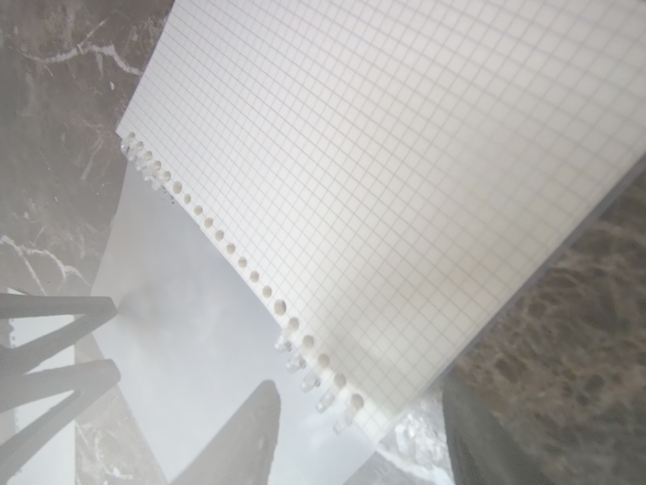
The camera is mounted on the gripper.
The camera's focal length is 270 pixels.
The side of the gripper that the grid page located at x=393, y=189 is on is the right.
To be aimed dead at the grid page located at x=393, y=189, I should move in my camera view up.
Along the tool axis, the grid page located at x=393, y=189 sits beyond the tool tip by 35 mm.
